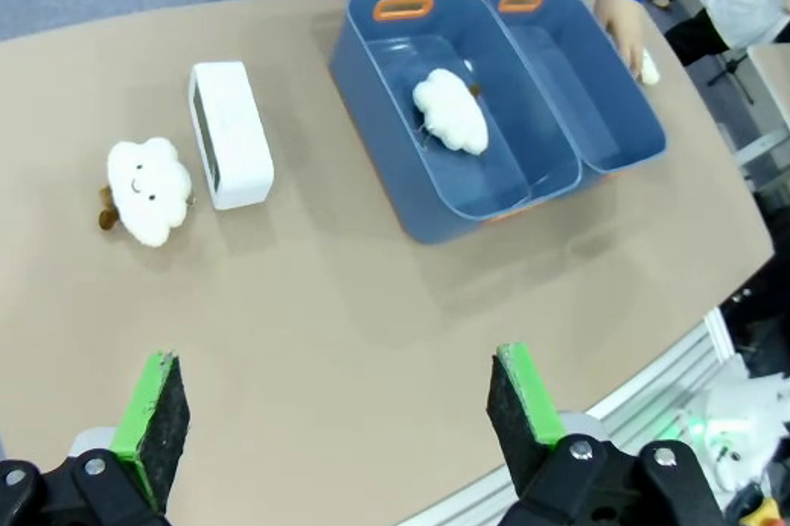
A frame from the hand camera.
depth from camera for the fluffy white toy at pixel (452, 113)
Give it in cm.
Relative to the camera, the fluffy white toy at pixel (452, 113) sits at a depth of 58.9 cm.
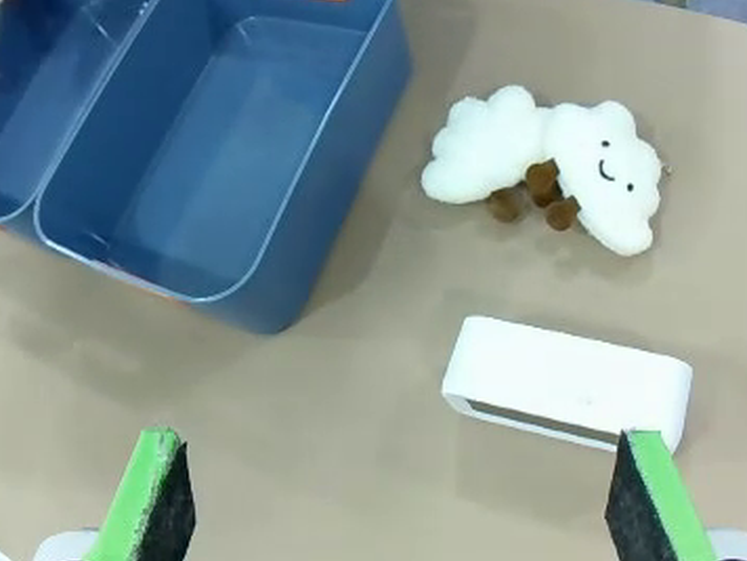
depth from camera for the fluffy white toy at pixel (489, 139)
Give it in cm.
Relative to the camera, the fluffy white toy at pixel (489, 139) sits at a depth of 50.7 cm.
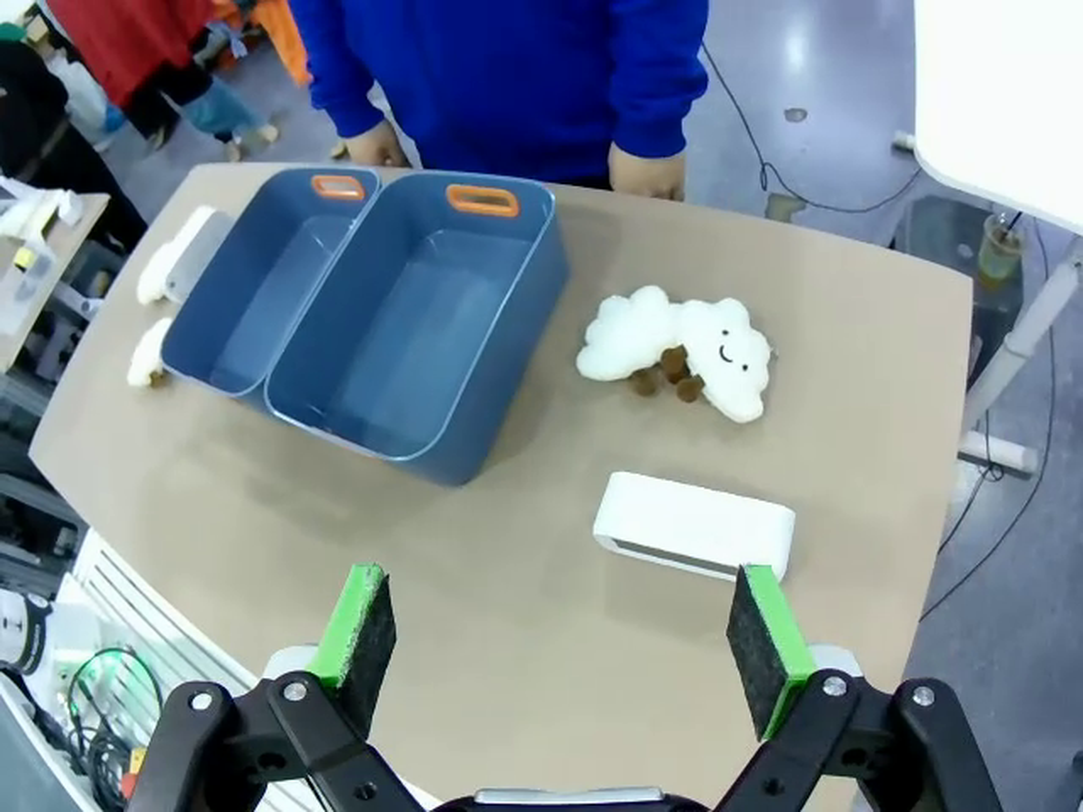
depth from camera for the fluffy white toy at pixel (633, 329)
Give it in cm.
Relative to the camera, the fluffy white toy at pixel (633, 329) sits at a depth of 50.7 cm.
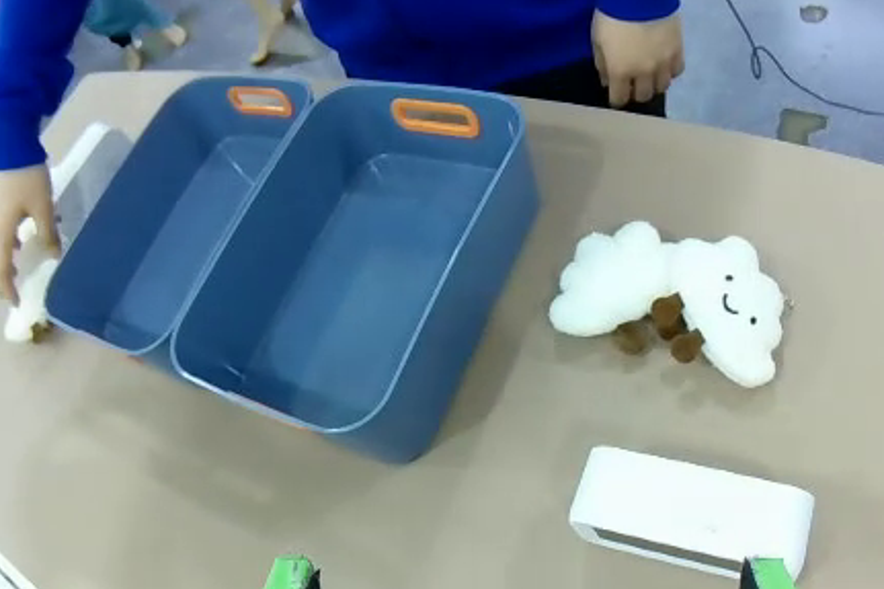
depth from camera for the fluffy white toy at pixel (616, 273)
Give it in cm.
Relative to the camera, the fluffy white toy at pixel (616, 273) sits at a depth of 50.7 cm.
